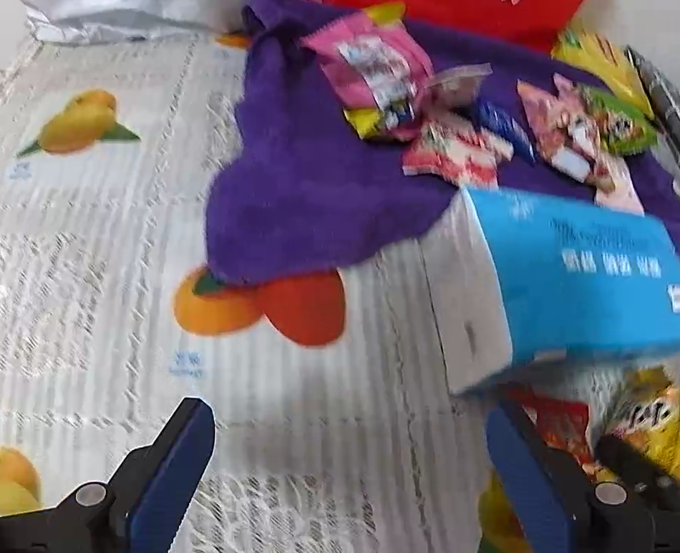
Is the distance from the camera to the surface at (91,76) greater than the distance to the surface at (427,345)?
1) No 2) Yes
2) Yes
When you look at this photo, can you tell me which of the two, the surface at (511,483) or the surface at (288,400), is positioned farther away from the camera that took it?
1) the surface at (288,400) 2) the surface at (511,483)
1) the surface at (288,400)
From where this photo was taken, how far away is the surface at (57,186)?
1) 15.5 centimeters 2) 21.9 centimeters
2) 21.9 centimeters
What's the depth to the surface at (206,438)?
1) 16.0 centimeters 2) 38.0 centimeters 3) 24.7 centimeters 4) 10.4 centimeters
4) 10.4 centimeters
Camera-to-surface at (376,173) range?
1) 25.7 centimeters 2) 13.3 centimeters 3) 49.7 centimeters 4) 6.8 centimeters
1) 25.7 centimeters
